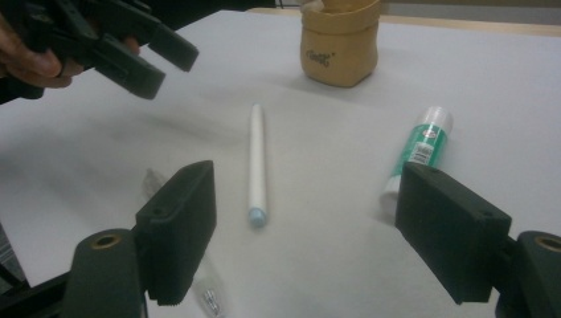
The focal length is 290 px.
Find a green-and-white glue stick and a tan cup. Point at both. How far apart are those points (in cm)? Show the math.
Green-and-white glue stick: at (424, 149), depth ≈ 18.9 cm
Tan cup: at (339, 28), depth ≈ 26.9 cm
Difference across the image ≈ 12.3 cm
Depth difference = 26.9 - 18.9 = 8.0 cm
Distance = √(difference across the image² + depth difference²) = √(12.3² + 8.0²) = 14.7 cm
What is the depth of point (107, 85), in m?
0.414
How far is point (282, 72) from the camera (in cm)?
36.4
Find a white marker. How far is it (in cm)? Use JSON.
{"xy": [258, 190], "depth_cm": 20.6}
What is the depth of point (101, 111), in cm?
35.4
